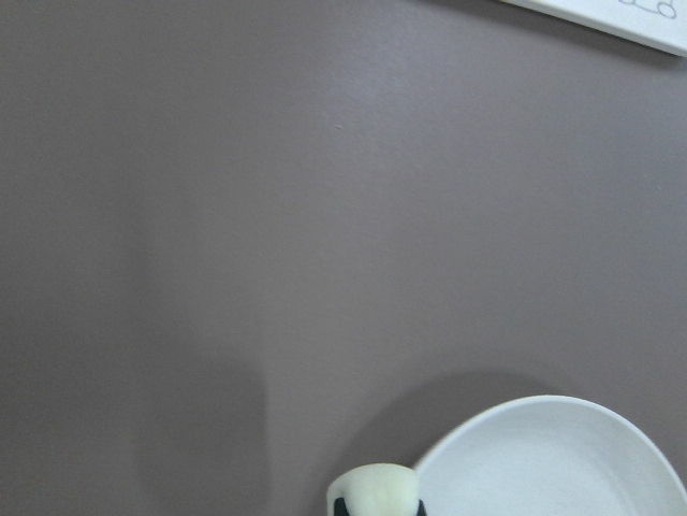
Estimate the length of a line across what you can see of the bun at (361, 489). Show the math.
True span ≈ 2.7 cm
Endpoints: (327, 489), (419, 489)
Span in pixels = 419 − 327 = 92 px
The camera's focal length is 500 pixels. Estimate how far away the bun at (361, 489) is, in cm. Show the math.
Depth = focal length × true span ÷ span in pixels = 500 × 2.7 ÷ 92 = 14.7 cm
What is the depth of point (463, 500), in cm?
23.8
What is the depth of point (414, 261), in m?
0.261
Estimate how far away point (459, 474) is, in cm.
23.8
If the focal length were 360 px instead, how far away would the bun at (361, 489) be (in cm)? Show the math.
Depth = focal length × true span ÷ span in pixels = 360 × 2.7 ÷ 92 = 10.6 cm
